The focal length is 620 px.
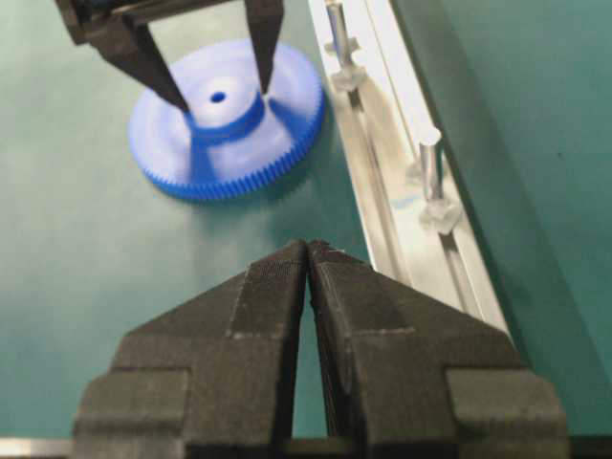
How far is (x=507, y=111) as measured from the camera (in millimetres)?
407

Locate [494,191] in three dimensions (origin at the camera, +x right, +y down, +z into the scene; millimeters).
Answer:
(116, -29, 376)

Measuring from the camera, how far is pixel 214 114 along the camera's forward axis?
0.43 m

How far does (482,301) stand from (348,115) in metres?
0.16

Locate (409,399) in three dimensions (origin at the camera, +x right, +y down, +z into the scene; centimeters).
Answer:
(1.4, 2.1, 8.0)

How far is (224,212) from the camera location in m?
0.41

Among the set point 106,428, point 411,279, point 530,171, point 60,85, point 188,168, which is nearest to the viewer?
point 106,428

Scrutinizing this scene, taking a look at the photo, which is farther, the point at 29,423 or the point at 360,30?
the point at 360,30

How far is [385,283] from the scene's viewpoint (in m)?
0.12

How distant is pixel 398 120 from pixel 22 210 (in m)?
0.28

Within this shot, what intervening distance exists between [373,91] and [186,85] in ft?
0.47

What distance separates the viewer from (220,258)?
39.5cm

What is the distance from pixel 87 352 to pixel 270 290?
0.973ft

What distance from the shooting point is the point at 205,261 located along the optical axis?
0.40m

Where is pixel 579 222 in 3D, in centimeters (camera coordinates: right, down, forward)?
(15.8, -0.9, 35.3)

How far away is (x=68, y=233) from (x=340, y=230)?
0.635 feet

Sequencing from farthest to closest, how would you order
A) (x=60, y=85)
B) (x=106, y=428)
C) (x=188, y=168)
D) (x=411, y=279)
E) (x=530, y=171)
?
(x=60, y=85), (x=188, y=168), (x=530, y=171), (x=411, y=279), (x=106, y=428)

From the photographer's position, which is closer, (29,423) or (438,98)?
(29,423)

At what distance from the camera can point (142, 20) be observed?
13.49 inches

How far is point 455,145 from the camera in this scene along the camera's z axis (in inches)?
15.79

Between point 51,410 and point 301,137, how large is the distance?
0.23 metres

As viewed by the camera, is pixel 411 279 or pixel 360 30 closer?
pixel 411 279

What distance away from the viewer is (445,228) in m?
0.34
